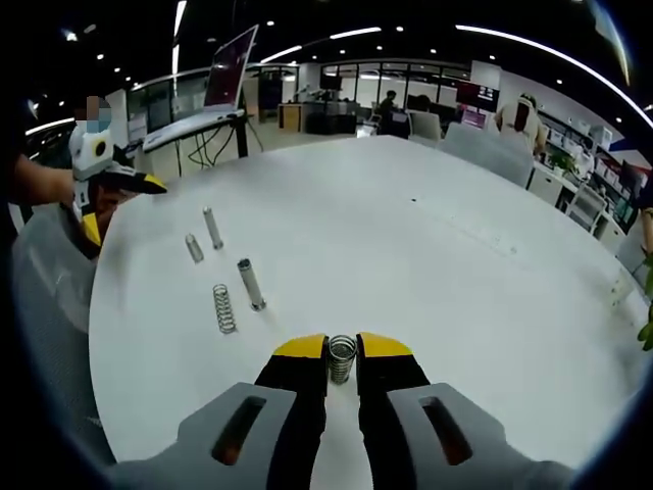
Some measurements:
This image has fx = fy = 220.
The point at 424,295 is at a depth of 217mm.
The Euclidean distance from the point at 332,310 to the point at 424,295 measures 103mm.
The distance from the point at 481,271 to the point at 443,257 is 60mm.
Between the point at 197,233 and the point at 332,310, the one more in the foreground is the point at 332,310.
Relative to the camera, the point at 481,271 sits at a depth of 248mm.
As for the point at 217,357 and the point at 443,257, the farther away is the point at 443,257.
